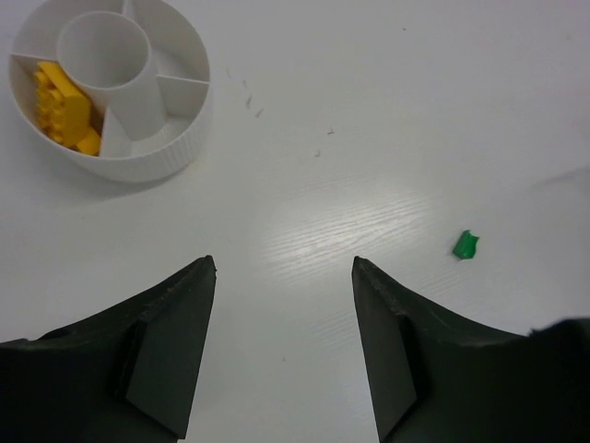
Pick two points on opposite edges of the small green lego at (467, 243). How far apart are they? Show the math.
True span ≈ 3.2 cm
Opposite edges: (459, 259), (473, 235)
Span in pixels = √((473 - 459)² + (259 - 235)²) = 28 px
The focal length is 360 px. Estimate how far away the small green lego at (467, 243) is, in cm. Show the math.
Depth = focal length · true span / span in pixels = 360 · 3.2 / 28 = 41.1 cm
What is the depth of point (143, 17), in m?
0.31
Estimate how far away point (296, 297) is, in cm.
37.1
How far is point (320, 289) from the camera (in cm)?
37.7
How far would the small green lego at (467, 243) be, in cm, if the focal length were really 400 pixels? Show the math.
Depth = focal length · true span / span in pixels = 400 · 3.2 / 28 = 45.7 cm
